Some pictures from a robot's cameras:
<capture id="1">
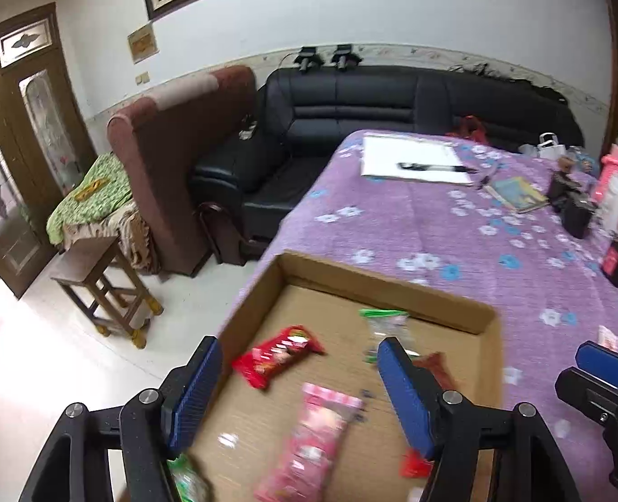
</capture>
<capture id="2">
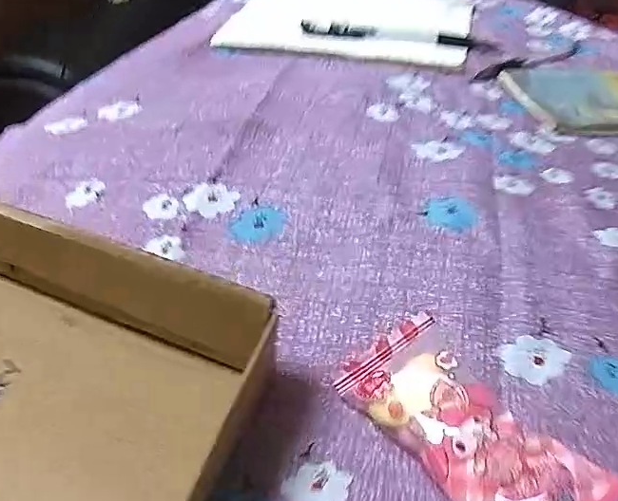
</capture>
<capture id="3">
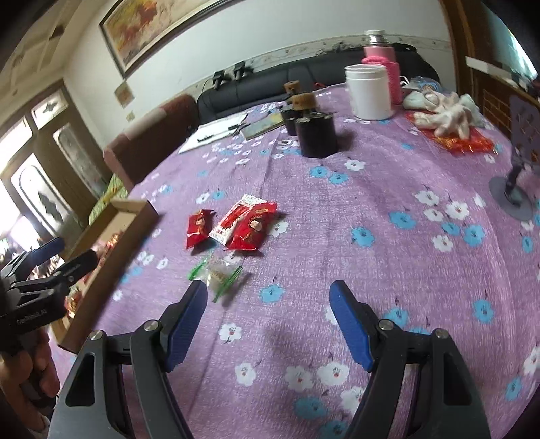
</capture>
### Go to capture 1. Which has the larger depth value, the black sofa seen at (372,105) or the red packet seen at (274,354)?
The black sofa.

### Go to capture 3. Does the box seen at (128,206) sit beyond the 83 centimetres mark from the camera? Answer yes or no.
No.

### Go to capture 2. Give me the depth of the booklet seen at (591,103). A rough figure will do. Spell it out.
Thirty-seven centimetres.

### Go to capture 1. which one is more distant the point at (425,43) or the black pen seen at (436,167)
The point at (425,43).

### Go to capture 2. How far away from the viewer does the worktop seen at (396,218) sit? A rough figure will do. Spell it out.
Twenty-six centimetres.

